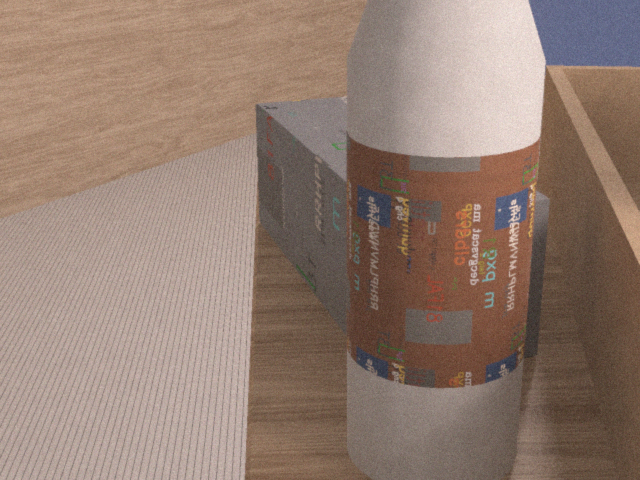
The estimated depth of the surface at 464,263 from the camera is 290 mm.
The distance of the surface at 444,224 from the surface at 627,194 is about 119 mm.
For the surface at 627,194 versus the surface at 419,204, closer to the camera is the surface at 419,204.
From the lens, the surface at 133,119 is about 3409 mm away.
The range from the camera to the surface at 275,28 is 3947 mm.
